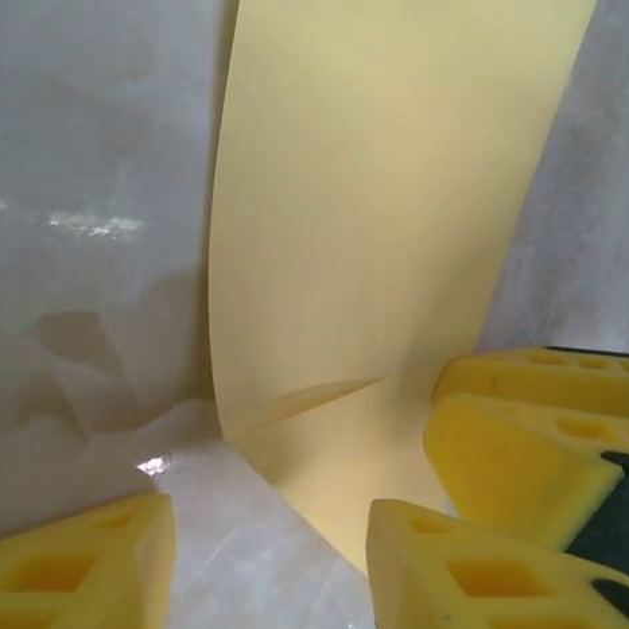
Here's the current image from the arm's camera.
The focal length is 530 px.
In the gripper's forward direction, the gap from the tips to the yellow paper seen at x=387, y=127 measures 4.5 cm.
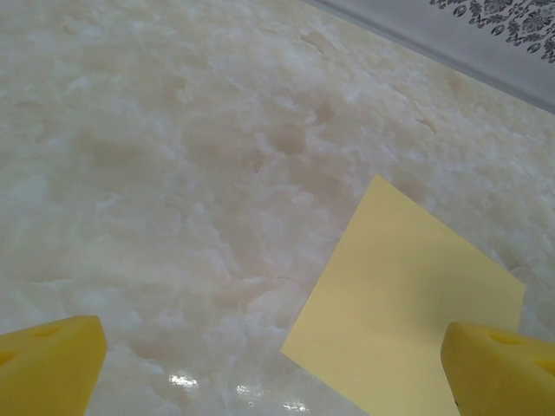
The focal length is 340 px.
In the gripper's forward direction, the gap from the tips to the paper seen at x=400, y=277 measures 17.1 cm.
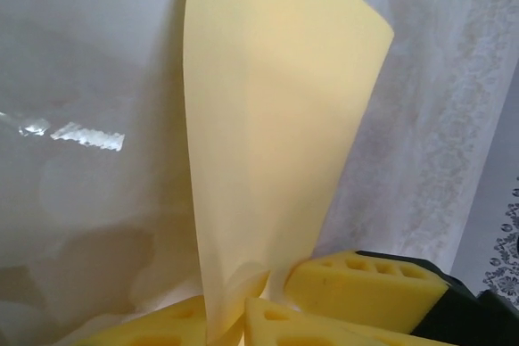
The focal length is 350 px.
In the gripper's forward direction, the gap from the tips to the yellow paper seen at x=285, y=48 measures 4.8 cm.
